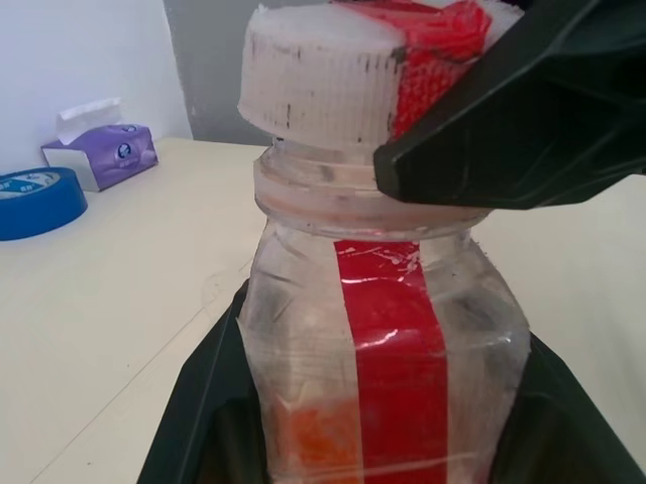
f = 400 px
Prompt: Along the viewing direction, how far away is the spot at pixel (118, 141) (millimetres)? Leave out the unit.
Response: 577

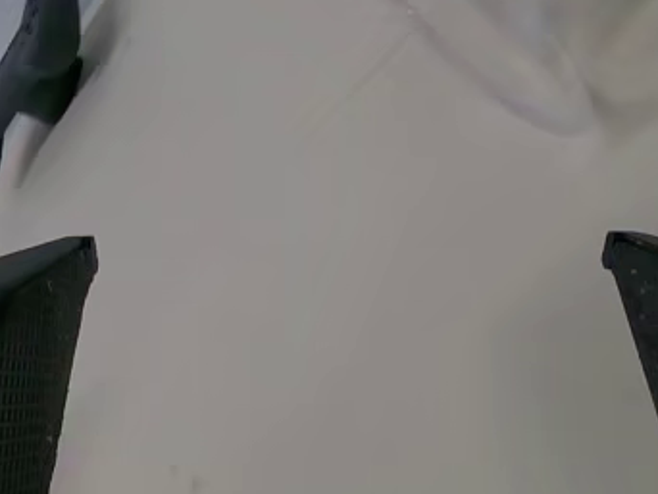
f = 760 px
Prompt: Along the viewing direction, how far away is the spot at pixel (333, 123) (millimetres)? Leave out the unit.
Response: 262

